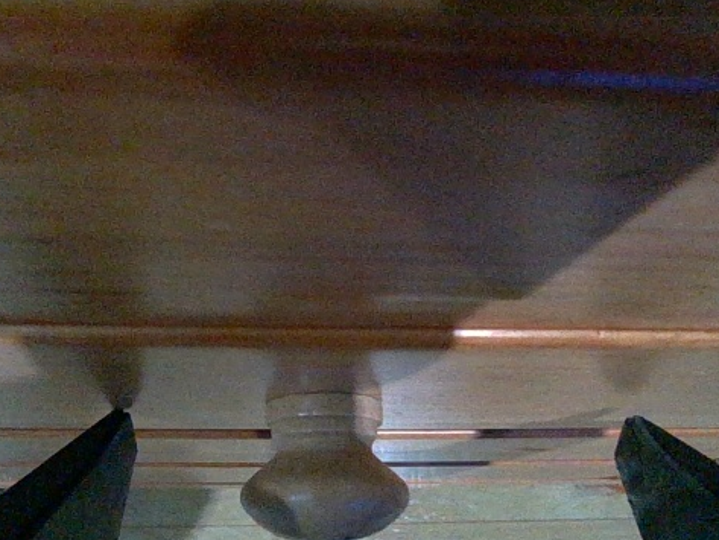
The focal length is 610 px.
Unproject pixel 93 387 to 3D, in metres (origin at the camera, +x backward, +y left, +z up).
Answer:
(-0.091, 0.042, -0.018)

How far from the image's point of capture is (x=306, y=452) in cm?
9.3

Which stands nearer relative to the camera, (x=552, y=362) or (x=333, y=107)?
(x=333, y=107)

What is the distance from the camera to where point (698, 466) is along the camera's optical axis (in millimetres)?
87

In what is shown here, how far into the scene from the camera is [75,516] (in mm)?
75

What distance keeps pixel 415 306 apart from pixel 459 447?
9.8 cm

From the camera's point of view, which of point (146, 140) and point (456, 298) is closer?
point (146, 140)

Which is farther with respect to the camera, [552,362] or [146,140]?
[552,362]

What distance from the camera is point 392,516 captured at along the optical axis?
0.10 m

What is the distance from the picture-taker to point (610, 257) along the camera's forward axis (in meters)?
0.06

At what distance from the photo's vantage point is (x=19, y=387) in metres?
0.09

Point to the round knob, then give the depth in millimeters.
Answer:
(324,472), 91 millimeters

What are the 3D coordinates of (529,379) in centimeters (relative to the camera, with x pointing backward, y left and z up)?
(-9.0, -2.5, -1.6)

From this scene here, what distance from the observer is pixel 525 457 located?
0.18 m

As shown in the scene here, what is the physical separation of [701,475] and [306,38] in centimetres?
8.3

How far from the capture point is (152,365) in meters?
0.08
